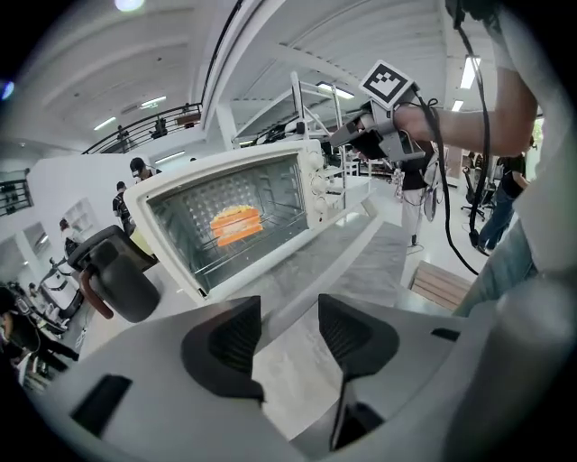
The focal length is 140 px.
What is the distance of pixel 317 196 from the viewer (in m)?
0.371

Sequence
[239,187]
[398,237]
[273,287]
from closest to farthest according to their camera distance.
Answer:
[273,287] → [398,237] → [239,187]

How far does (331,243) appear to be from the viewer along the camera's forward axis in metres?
0.387

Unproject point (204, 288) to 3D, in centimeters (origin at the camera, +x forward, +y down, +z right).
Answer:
(24.4, 11.9, -17.5)

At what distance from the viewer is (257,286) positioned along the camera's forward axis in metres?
0.299

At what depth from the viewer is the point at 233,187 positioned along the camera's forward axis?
1.485 feet

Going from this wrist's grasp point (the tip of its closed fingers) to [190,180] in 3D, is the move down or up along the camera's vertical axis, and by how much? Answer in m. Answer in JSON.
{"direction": "up", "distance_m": 0.131}

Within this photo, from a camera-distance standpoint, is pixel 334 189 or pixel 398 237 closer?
pixel 398 237

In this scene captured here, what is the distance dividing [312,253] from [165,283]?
484mm

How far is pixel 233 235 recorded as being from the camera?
30.0cm

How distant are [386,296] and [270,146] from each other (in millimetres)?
364

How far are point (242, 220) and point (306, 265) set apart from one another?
0.184 m

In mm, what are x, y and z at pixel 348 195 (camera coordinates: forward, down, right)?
(1761, -491, 823)

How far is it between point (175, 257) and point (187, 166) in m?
0.150

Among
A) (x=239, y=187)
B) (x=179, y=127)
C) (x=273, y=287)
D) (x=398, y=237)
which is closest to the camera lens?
(x=273, y=287)

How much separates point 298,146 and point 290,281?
1.006ft

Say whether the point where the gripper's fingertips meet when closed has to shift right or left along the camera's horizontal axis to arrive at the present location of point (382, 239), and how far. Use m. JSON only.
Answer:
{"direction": "right", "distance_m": 0.263}

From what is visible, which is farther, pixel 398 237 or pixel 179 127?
pixel 179 127

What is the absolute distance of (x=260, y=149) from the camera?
230 millimetres

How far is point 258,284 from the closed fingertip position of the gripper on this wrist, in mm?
222

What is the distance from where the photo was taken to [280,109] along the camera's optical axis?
4.304ft

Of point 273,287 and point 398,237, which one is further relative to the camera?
point 398,237

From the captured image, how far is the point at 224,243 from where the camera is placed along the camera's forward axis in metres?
0.296

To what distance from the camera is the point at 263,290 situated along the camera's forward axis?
288 millimetres

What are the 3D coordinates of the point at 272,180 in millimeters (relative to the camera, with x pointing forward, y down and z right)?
(432, -168, -53)

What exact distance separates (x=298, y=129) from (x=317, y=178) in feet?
3.283

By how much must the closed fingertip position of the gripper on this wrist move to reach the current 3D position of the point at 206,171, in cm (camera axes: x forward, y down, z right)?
(7.7, -14.7, -13.8)
